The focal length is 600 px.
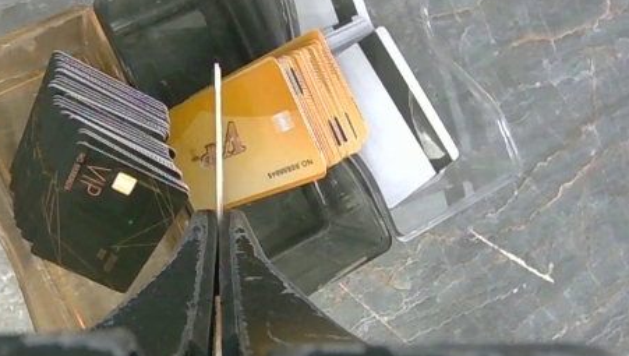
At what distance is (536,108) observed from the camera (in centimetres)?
39.8

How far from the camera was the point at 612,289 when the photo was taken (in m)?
0.42

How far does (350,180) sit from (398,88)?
0.223 ft

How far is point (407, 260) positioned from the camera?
14.54 inches

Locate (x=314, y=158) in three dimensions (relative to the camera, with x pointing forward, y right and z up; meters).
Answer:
(0.271, -0.001, 0.009)

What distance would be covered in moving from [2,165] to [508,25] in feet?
1.01

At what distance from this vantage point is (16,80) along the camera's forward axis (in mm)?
286

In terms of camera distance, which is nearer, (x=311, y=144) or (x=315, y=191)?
(x=311, y=144)

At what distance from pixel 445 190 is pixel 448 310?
7.2cm

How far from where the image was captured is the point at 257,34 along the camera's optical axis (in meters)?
0.32

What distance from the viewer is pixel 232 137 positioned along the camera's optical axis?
28.3 cm

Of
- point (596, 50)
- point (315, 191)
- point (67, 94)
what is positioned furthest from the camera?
point (596, 50)

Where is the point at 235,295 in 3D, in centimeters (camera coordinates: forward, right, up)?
(9.3, -1.2, -1.8)

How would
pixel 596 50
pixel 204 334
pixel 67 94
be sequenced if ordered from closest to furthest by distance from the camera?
pixel 204 334
pixel 67 94
pixel 596 50

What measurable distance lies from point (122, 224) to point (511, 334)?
254 mm

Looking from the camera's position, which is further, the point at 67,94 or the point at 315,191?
the point at 315,191

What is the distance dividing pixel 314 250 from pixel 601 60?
0.23 metres

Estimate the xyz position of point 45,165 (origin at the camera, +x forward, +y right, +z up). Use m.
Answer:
(0.246, -0.116, 0.005)

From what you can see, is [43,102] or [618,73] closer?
[43,102]

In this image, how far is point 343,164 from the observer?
295 mm

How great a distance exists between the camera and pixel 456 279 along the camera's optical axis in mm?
381

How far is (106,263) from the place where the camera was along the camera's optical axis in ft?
0.93
